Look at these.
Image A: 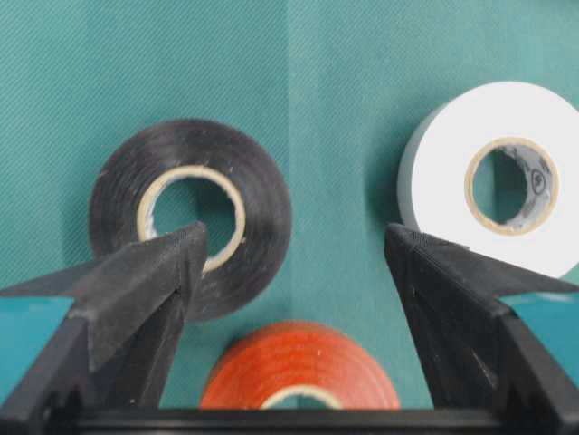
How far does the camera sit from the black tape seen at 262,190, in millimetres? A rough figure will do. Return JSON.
{"value_mm": 200}

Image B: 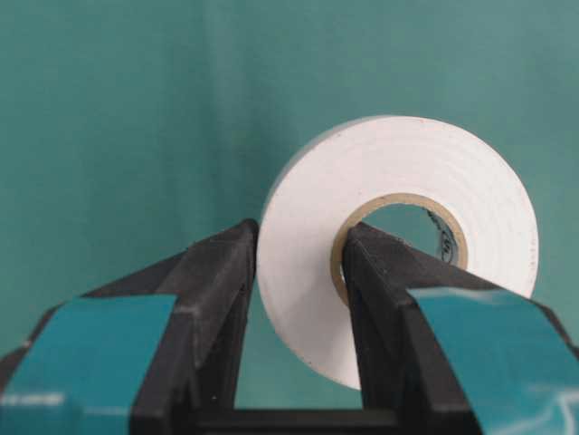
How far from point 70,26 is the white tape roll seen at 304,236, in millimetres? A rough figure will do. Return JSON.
{"value_mm": 143}

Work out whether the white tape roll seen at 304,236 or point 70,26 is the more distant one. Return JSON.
{"value": "point 70,26"}

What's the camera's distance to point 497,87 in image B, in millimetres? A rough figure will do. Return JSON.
{"value_mm": 241}

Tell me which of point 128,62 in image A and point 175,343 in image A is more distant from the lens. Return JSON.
{"value": "point 128,62 in image A"}

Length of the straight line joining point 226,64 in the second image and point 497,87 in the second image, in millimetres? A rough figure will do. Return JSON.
{"value_mm": 113}

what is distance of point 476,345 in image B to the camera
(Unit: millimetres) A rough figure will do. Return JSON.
{"value_mm": 75}

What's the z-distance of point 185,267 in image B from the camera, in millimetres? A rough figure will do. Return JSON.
{"value_mm": 112}

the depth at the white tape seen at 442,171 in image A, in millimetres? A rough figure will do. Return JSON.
{"value_mm": 207}

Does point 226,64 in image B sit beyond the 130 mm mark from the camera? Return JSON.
{"value": true}

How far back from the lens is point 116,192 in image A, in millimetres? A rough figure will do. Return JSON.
{"value_mm": 196}

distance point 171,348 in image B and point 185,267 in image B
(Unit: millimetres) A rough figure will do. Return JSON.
{"value_mm": 34}

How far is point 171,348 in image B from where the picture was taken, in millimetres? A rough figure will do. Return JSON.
{"value_mm": 79}

